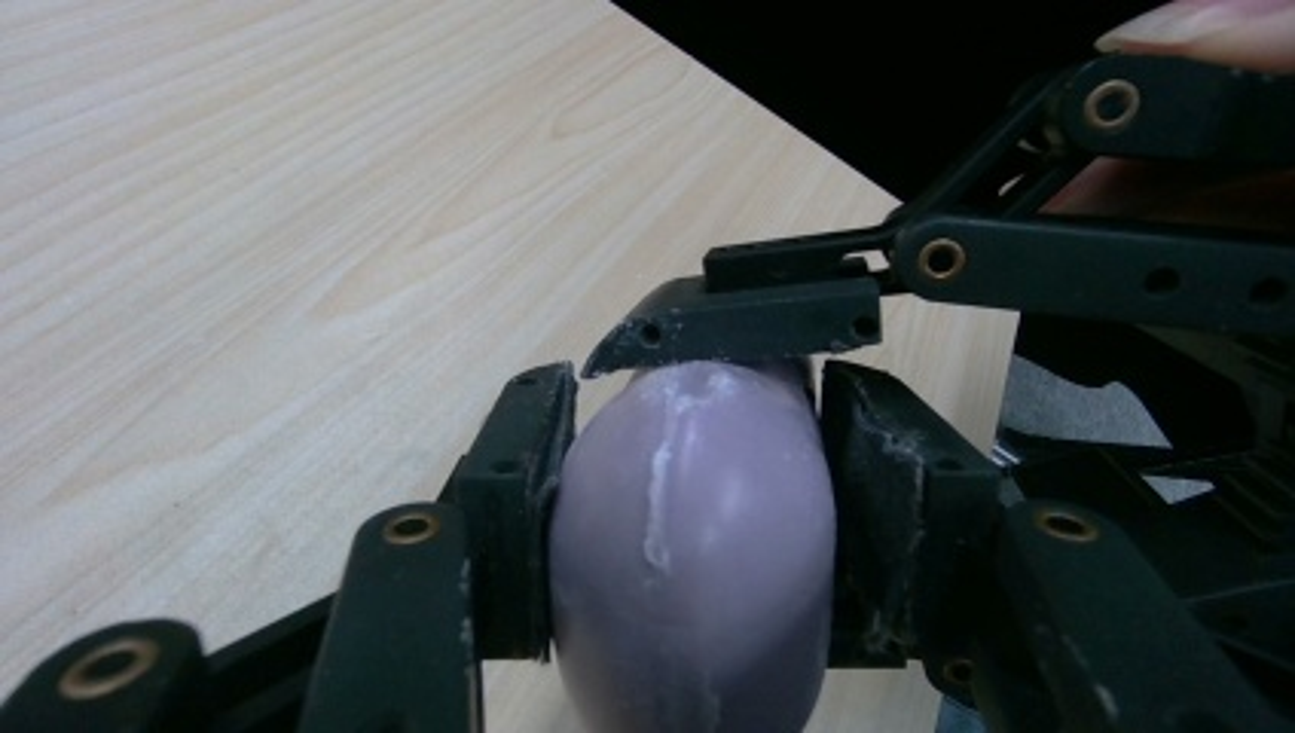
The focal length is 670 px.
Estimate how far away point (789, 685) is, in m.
0.069
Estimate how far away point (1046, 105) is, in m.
0.077
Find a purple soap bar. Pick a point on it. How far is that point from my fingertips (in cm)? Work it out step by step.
Where the fingertips would meet: pixel (704, 410), depth ≈ 11.4 cm
Purple soap bar: pixel (694, 511), depth ≈ 6.6 cm
Forward = object depth - fingertip depth = 6.6 - 11.4 = -4.8 cm
Right of the fingertips ≈ -0.5 cm
Down from the fingertips ≈ 0.7 cm
Straight-line distance = √(forward² + right² + down²) = √((-4.8)² + (-0.5)² + 0.7²) = 4.9 cm
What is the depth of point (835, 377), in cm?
9.5
